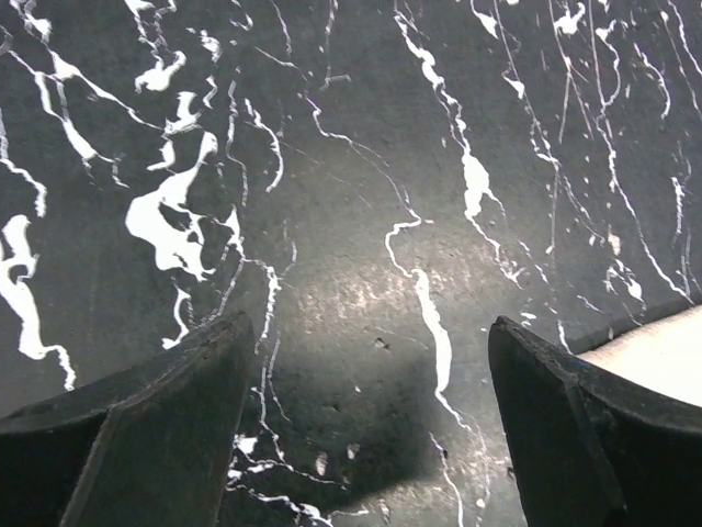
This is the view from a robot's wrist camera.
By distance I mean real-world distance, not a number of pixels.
What's the length of the vector from pixel (321, 102) to pixel (90, 417)? Tell me briefly.
Answer: They're about 15.9 cm apart.
Work out how far pixel (532, 97) is from the camera's viewpoint. Tell me briefly.
Answer: I'd say 21.3 cm.
Estimate how far from the lens pixel (568, 63) is. Tell me briefly.
Answer: Looks like 21.9 cm.
